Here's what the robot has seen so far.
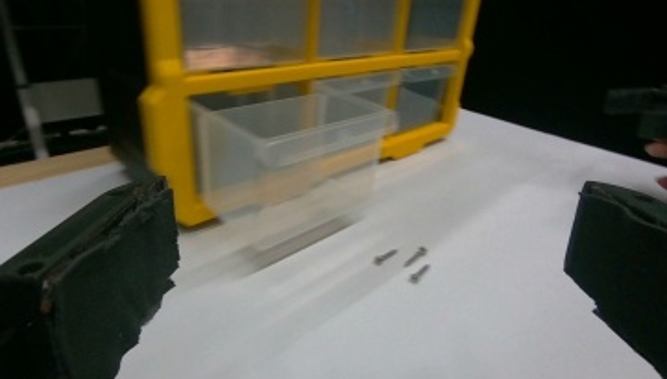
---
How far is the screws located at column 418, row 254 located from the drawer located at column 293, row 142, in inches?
They're about 5.7 in apart.

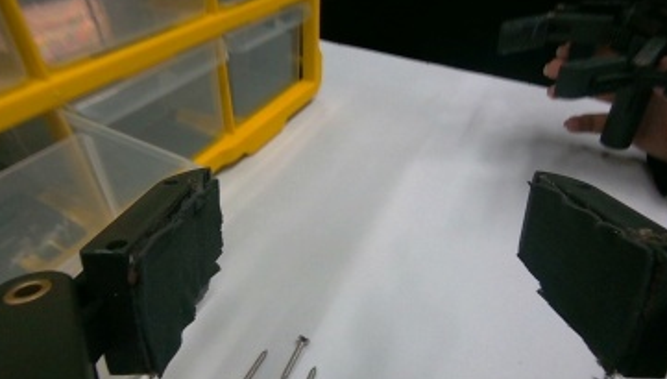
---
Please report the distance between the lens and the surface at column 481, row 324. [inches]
Roughly 9.2 in from the viewpoint.

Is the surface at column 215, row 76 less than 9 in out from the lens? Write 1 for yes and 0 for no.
0

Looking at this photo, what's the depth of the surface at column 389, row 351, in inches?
It's roughly 8.6 in from the lens.

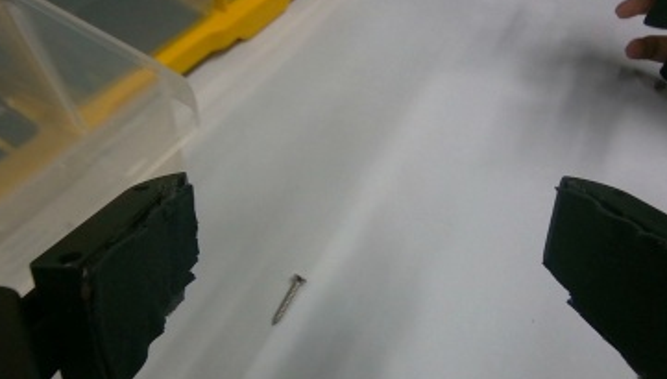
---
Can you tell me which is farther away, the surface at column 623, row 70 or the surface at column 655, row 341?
The surface at column 623, row 70, by depth.

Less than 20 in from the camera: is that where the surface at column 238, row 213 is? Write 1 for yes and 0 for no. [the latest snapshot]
1

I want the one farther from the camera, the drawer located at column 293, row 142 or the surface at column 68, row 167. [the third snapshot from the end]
The farther one is the surface at column 68, row 167.

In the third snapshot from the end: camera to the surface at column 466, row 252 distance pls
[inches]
About 12.8 in from the camera.

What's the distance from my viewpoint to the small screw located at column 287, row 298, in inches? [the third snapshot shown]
Looks like 7.4 in.

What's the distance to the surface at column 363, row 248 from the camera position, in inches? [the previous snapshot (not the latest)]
Somewhere near 10.8 in.

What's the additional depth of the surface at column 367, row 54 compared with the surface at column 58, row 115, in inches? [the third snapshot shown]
5.0 in more distance.

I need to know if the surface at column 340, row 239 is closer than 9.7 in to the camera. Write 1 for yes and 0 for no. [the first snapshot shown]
0

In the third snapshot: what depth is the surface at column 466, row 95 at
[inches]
11.2 in from the camera.

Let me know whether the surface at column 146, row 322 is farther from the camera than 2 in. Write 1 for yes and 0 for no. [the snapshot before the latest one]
1

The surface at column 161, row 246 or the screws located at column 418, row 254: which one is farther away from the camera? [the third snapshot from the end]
the screws located at column 418, row 254

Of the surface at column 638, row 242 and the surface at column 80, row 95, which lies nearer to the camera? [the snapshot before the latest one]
It's the surface at column 638, row 242.

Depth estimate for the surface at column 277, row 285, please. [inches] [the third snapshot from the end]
Around 10.7 in.

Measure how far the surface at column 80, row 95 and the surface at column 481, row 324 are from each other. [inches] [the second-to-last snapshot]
Looks like 9.8 in.

